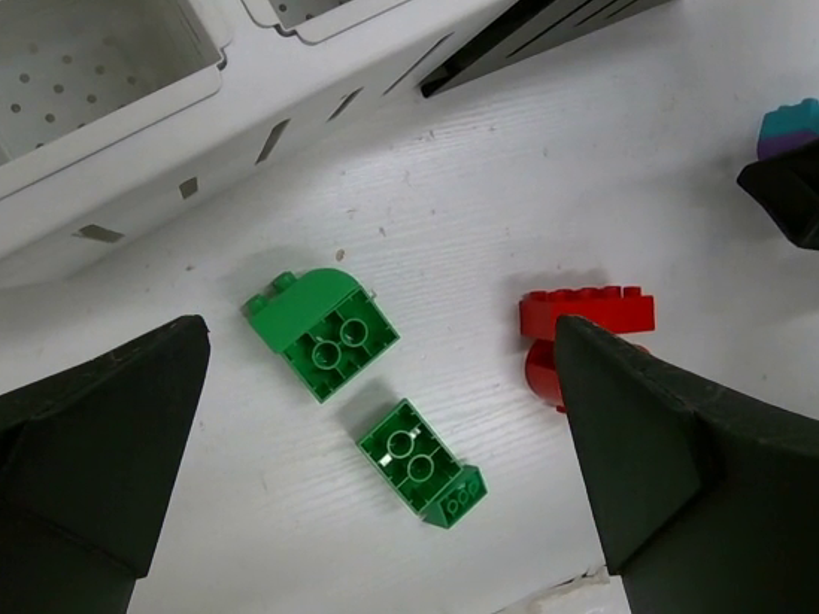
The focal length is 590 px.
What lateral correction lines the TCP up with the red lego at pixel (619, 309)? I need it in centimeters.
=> 12.0 right
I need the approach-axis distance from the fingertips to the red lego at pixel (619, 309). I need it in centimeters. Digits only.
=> 9.0
